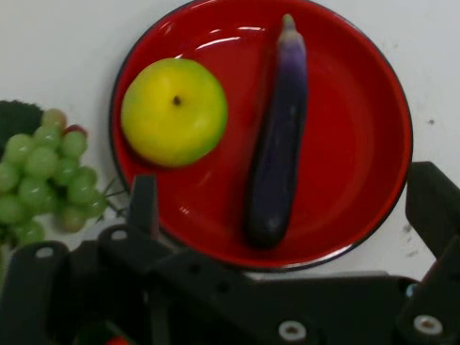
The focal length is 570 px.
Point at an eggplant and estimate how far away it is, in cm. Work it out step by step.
Pixel: (273, 171)
Edge pixels: (261, 129), (301, 135)
Size in the image = √((301 - 261)² + (135 - 129)²) = 40 px
Actual size ≈ 3.2 cm
Depth = focal length × actual size / size in the image = 570 × 3.2 / 40 = 45.6 cm
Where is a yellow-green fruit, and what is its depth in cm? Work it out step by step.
Pixel: (175, 109)
Edge pixels: (136, 151), (211, 75)
Size in the image = √((211 - 136)² + (151 - 75)²) = 107 px
Actual size ≈ 8.0 cm
Depth = focal length × actual size / size in the image = 570 × 8.0 / 107 = 42.6 cm
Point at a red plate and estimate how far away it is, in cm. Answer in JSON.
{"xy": [356, 147], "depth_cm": 47.2}
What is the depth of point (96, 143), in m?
0.47
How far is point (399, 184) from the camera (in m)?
0.43
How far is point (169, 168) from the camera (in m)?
0.46
